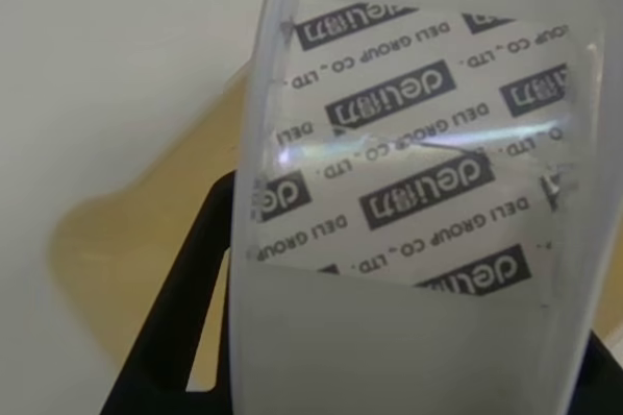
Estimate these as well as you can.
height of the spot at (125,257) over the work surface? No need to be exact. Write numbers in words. eleven centimetres
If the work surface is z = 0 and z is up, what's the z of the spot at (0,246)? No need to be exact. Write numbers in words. zero centimetres
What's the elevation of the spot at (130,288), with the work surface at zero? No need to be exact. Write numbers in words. eleven centimetres
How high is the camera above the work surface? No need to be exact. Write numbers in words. twenty-six centimetres
